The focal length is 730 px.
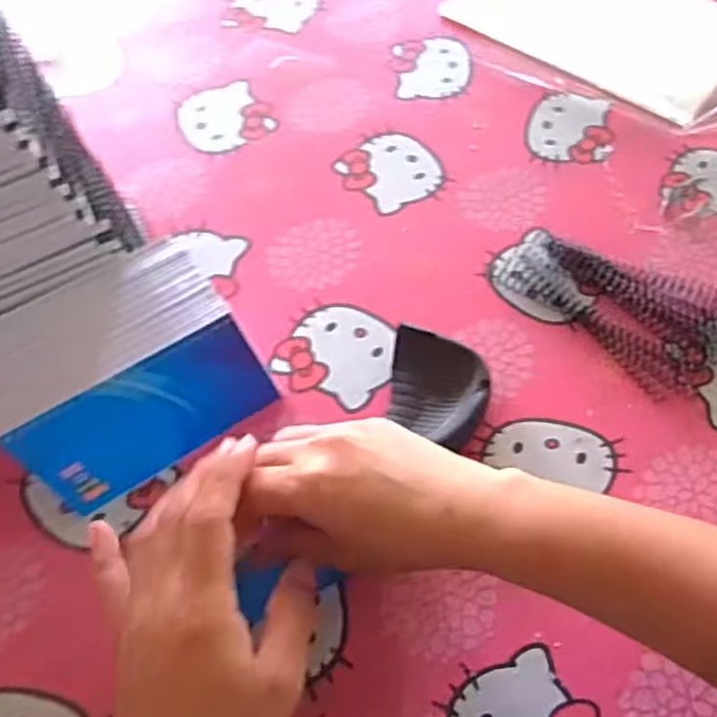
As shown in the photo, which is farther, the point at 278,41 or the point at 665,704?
the point at 278,41

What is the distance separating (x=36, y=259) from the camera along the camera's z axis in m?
0.454

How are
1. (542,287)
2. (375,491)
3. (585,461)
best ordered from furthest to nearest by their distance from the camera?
(542,287)
(585,461)
(375,491)

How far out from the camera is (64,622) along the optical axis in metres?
0.462

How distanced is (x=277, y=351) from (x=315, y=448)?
7.33 inches

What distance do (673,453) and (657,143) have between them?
0.270 m

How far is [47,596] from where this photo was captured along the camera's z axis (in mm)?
472

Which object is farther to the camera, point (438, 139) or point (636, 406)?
point (438, 139)

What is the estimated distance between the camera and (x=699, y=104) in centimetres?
56.8

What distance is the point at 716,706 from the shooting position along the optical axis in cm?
36.4

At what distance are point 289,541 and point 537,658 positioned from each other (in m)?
0.153

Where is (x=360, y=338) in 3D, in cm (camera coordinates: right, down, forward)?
(0.8, -1.5, 51.3)

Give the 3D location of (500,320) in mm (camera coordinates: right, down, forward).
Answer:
(103, -27, 496)

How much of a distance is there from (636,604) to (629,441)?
148 millimetres

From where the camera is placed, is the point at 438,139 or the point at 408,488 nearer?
the point at 408,488

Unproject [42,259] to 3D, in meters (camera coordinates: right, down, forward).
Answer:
(-0.166, -0.057, 0.456)

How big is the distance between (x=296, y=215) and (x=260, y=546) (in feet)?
0.938

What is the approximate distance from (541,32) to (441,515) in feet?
1.634

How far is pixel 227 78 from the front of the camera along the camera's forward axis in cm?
66.3

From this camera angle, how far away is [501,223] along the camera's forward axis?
537mm

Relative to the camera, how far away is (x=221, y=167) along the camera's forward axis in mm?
612

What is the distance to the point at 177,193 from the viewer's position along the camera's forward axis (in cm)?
60.5

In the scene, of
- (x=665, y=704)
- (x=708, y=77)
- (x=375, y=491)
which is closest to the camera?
(x=375, y=491)
